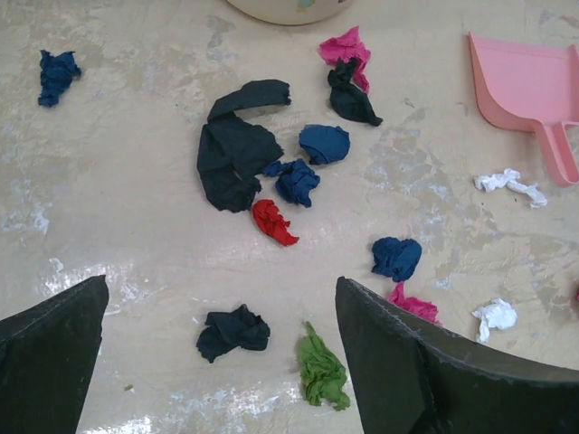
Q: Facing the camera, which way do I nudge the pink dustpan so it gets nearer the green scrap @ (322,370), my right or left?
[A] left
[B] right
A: B
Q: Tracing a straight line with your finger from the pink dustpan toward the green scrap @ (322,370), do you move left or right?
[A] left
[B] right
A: A
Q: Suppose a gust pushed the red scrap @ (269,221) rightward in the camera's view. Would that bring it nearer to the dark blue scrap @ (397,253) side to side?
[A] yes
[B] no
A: A
